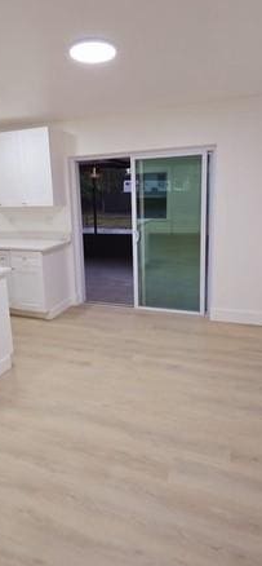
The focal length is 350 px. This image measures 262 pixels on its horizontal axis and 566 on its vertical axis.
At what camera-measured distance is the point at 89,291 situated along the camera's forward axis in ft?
17.4

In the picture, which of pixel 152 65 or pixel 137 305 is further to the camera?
pixel 137 305

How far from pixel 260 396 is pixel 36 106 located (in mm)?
3374

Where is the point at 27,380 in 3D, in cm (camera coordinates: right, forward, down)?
(-86, 291, 79)

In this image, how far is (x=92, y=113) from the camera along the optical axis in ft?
12.5

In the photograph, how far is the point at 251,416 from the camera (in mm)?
2479

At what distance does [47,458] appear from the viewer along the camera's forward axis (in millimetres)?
2112

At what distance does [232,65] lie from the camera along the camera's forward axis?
8.32 feet

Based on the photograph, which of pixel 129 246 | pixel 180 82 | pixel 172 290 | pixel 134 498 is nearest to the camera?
pixel 134 498

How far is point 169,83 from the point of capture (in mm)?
2896

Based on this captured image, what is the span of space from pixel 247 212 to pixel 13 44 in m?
2.71

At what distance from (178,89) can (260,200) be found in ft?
4.59

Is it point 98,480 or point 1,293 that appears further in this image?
point 1,293

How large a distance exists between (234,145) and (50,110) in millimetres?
1994

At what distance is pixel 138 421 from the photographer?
2.42 m

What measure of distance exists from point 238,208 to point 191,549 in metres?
3.02

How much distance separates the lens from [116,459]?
2106mm

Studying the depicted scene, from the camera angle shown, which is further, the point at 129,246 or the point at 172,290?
the point at 129,246

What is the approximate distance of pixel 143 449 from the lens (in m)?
2.19

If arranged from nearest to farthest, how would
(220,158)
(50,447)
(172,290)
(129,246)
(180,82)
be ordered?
(50,447), (180,82), (220,158), (172,290), (129,246)

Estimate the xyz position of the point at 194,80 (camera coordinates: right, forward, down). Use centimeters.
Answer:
(53, 286, -171)

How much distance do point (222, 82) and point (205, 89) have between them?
0.24m

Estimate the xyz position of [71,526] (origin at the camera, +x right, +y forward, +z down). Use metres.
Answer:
(-0.28, 1.71, 1.12)
